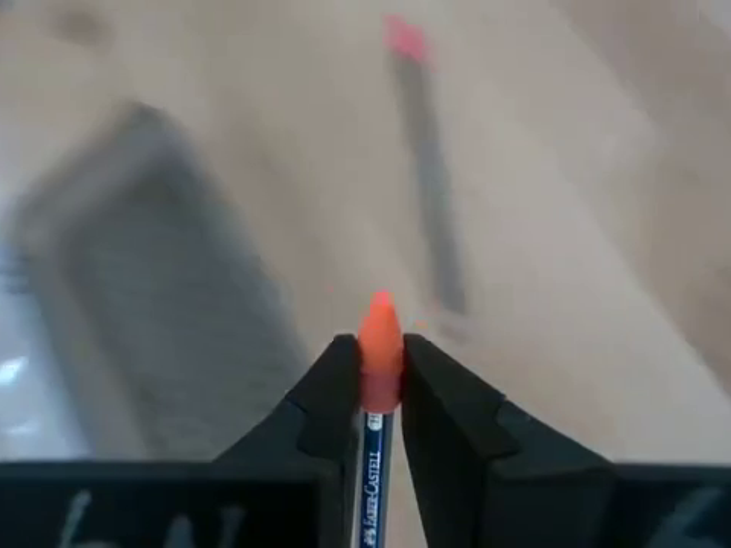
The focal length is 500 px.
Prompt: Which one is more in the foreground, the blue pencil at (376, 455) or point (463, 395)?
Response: point (463, 395)

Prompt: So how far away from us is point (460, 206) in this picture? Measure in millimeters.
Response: 262mm

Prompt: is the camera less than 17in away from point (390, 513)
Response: yes

